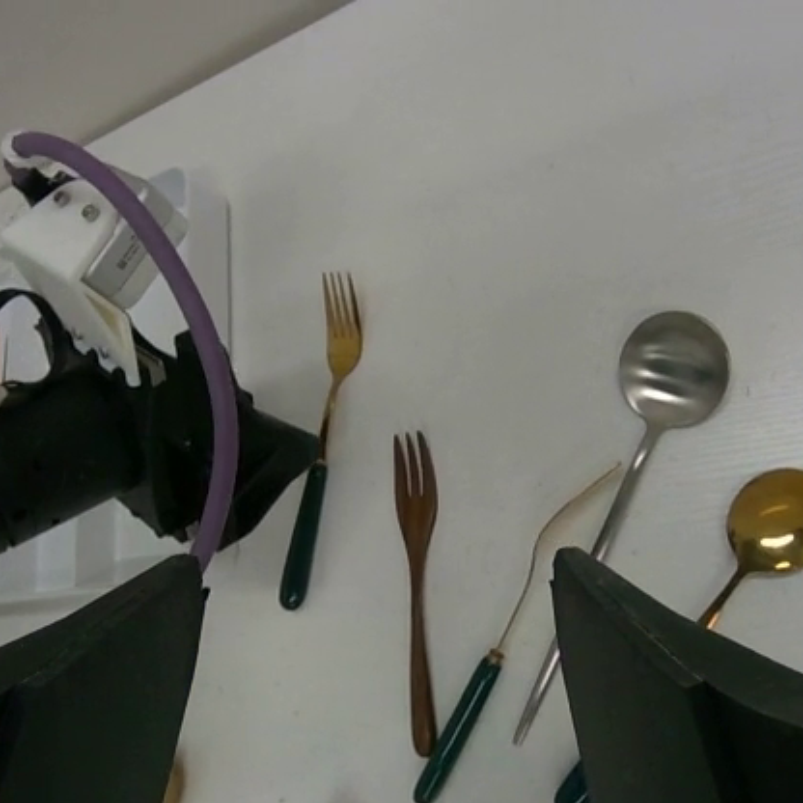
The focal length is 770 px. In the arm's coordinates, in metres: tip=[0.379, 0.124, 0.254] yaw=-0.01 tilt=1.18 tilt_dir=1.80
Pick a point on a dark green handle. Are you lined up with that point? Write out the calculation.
Dark green handle: pixel (452, 738)
Where the gripper would land, going straight down: (646, 614)
Offset right in the picture ≈ -0.094 m
Offset up in the picture ≈ -0.055 m
Picture right, in the arm's axes = (cos(yaw), sin(yaw)) = (cos(-0.01), sin(-0.01)) = (1.000, -0.010)
Picture up, in the arm's axes = (-sin(yaw), cos(yaw)) = (0.010, 1.000)
Move = offset right * picture right + offset up * picture up = -0.094 * (1.000, -0.010) + (-0.055) * (0.010, 1.000) = (-0.095, -0.054) m
Target = tip + move = (0.379, 0.124) + (-0.095, -0.054) = (0.284, 0.070) m
Length of the move = sqrt((-0.095)^2 + (-0.054)^2) = 0.109 m
Lined up (within 0.02 m)? 0.109 >= 0.02, so no
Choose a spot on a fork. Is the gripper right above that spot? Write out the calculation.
Fork: pixel (336, 284)
Where the gripper would land, going straight down: (646, 614)
Offset right in the picture ≈ -0.160 m
Offset up in the picture ≈ 0.198 m
Picture right, in the arm's axes = (cos(yaw), sin(yaw)) = (cos(-0.01), sin(-0.01)) = (1.000, -0.010)
Picture up, in the arm's axes = (-sin(yaw), cos(yaw)) = (0.010, 1.000)
Move = offset right * picture right + offset up * picture up = -0.160 * (1.000, -0.010) + 0.198 * (0.010, 1.000) = (-0.158, 0.200) m
Target = tip + move = (0.379, 0.124) + (-0.158, 0.200) = (0.221, 0.324) m
Length of the move = sqrt((-0.158)^2 + 0.200^2) = 0.255 m
Lined up (within 0.02 m)? 0.255 >= 0.02, so no
